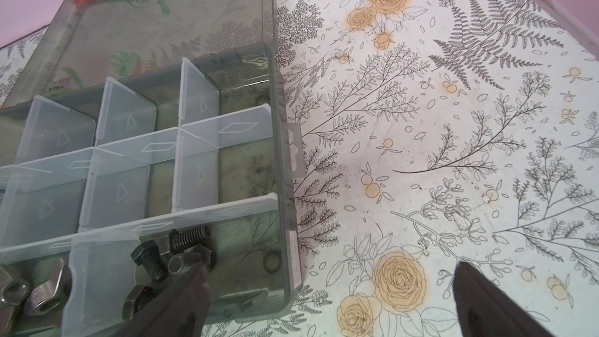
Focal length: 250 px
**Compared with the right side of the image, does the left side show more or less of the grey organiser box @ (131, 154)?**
more

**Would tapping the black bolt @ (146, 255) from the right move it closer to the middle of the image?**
no

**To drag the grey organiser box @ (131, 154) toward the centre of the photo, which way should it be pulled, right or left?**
right

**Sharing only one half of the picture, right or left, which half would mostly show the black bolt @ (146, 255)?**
left

